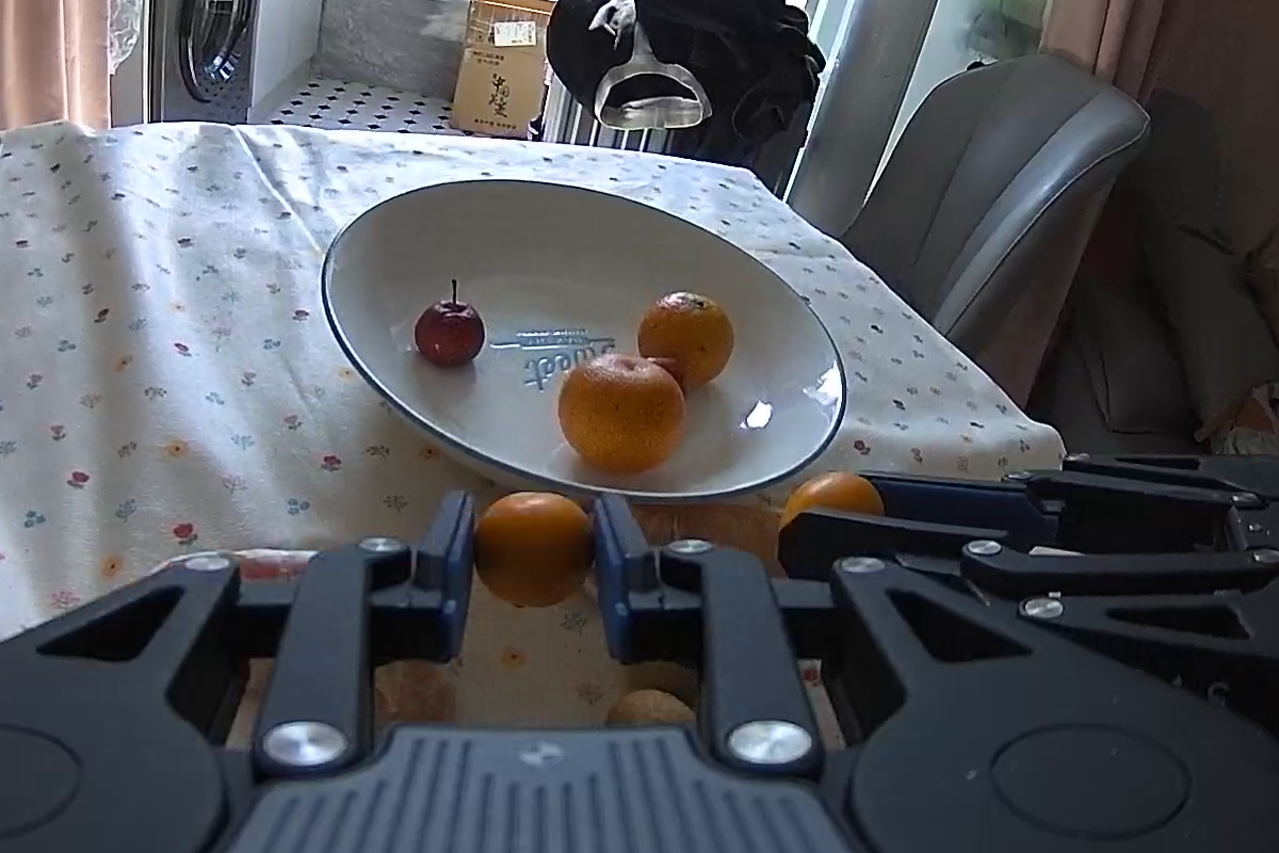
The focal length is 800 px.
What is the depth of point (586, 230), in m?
0.385
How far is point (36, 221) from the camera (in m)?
0.339
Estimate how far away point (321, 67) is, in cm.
274.1
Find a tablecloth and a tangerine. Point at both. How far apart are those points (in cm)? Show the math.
Tablecloth: at (13, 358), depth ≈ 25.9 cm
Tangerine: at (532, 543), depth ≈ 13.2 cm
Gap in the image plane ≈ 20.3 cm
Depth gap = 25.9 - 13.2 = 12.7 cm
Straight-line distance = √(gap in the image plane² + depth gap²) = √(20.3² + 12.7²) = 23.9 cm
